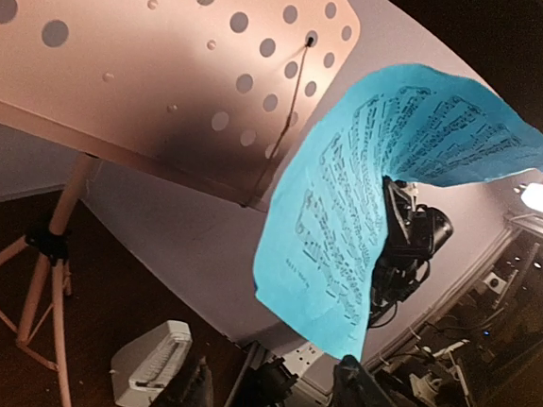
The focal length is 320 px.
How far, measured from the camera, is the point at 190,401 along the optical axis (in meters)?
0.07

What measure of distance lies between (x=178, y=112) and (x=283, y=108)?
12.2 centimetres

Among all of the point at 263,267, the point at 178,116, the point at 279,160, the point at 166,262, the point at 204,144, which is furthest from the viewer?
the point at 166,262

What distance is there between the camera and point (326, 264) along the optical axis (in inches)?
5.75

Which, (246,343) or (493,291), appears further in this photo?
(246,343)

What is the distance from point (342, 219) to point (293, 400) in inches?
30.27

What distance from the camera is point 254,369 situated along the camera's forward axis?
2.455ft

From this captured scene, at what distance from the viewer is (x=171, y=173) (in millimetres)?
281

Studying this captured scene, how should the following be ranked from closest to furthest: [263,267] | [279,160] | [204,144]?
1. [263,267]
2. [204,144]
3. [279,160]

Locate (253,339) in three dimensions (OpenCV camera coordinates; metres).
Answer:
(-0.051, 0.390, 0.858)

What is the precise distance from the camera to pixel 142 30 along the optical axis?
203 mm

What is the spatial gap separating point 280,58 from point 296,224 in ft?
0.76

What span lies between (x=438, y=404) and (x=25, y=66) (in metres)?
1.73

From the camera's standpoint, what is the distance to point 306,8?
0.925 ft

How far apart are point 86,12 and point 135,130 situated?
105mm

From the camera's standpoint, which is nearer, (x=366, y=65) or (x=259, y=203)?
(x=259, y=203)

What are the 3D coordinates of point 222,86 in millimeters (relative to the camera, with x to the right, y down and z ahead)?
(-45, -107, 275)

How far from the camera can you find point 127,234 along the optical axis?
866 mm

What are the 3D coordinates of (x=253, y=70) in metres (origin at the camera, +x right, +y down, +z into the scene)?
(-0.017, -0.127, 0.286)

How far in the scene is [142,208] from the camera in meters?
0.86

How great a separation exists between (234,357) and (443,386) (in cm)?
107.2

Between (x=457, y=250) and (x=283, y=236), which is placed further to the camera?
(x=457, y=250)

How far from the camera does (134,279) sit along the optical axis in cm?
73.8
